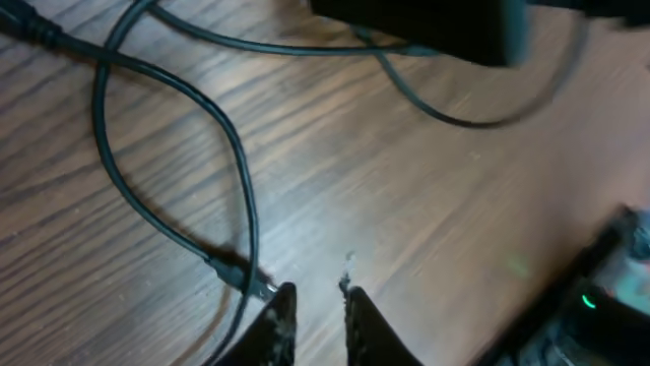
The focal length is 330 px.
How much distance lies between the silvery plug at (262, 287) and the spot at pixel (594, 240), point to point in cm? Just the number.
41.9
Estimate how far from the lens the silvery plug at (262, 287) is. I need it in cm. Just the number.
19.1
How far away from the viewer does the spot at pixel (561, 289) sit in cm? Just the number.
37.0
depth of the spot at pixel (210, 246)
I need it in cm. Just the number.
17.2
From the camera, how far is the spot at pixel (474, 298) in cm? Just the number.
31.0
depth check: the spot at pixel (499, 114) vs the spot at pixel (594, 240), which is farther
spot at pixel (594, 240)
